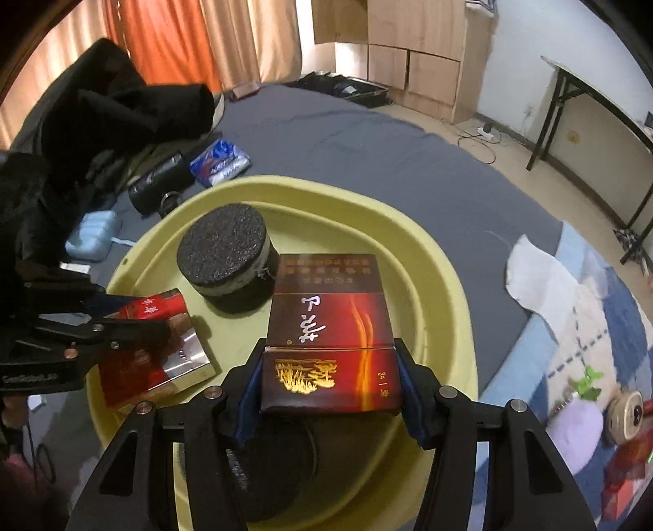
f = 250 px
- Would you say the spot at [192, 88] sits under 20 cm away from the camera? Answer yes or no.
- no
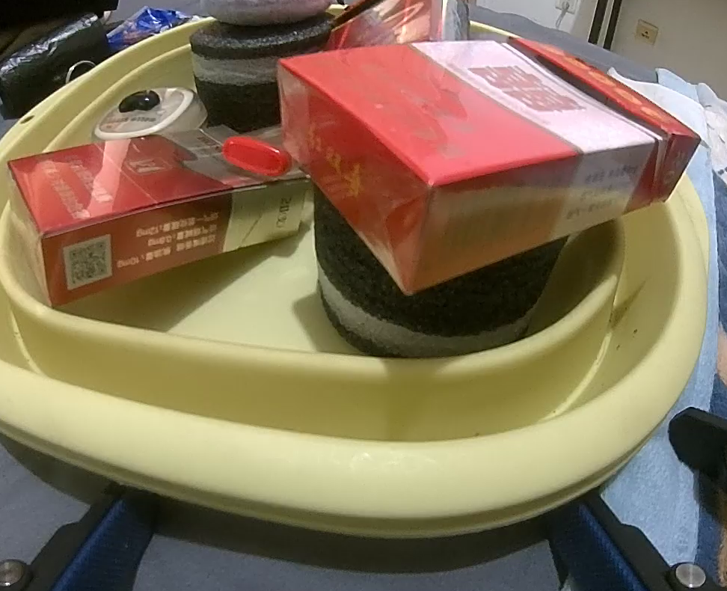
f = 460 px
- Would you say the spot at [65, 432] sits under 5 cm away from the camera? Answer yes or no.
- no
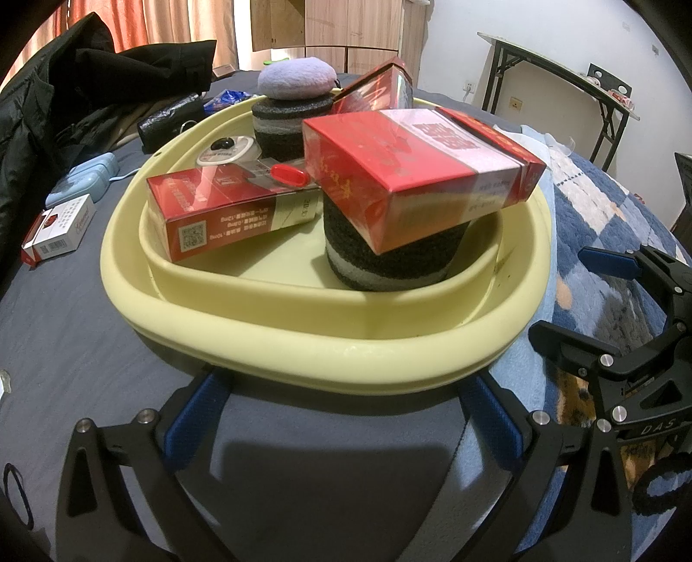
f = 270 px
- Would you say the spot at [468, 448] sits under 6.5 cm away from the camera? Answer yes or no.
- no
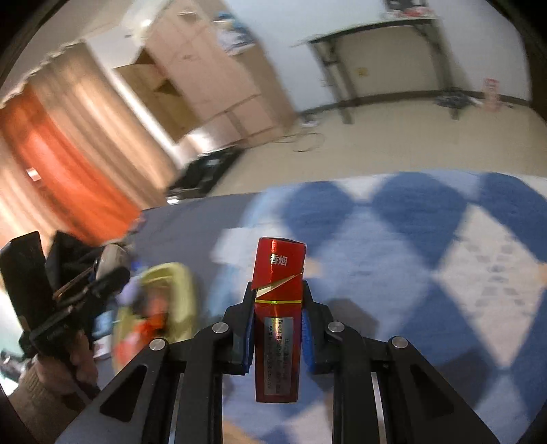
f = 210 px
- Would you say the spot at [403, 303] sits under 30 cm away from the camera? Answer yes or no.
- yes
